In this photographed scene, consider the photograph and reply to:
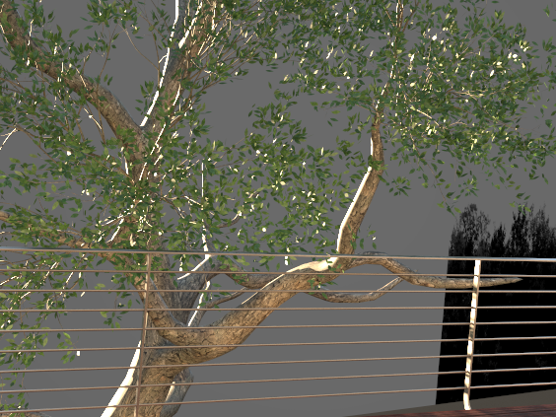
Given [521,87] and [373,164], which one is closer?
[521,87]

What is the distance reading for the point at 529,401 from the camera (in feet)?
98.4

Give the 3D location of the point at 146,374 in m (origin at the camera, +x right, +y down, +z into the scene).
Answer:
(-1.66, 2.11, 11.77)

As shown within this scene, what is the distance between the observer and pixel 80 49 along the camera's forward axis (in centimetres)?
755

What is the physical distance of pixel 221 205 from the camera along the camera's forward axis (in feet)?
22.3

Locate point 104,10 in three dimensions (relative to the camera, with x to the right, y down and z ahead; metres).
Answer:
(-1.36, -1.57, 7.02)

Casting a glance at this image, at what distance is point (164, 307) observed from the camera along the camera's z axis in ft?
34.4

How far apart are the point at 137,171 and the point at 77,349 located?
831 centimetres

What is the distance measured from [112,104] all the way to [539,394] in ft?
77.6

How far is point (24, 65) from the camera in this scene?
7.25 meters

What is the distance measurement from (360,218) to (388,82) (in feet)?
6.80

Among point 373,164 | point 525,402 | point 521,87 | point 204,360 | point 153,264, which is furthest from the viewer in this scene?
point 525,402

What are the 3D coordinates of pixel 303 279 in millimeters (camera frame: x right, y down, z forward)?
(319, 867, 10867)

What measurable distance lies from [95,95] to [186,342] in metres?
3.34

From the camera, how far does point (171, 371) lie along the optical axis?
38.5ft

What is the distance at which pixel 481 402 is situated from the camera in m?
30.0

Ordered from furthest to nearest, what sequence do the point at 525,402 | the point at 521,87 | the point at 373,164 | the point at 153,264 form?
the point at 525,402 > the point at 373,164 > the point at 521,87 > the point at 153,264

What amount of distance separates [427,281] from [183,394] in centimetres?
546

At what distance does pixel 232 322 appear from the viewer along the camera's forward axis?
11109mm

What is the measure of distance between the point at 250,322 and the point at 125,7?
486 cm

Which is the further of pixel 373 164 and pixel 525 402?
pixel 525 402

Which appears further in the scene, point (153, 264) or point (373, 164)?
point (373, 164)

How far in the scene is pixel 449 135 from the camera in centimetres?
692
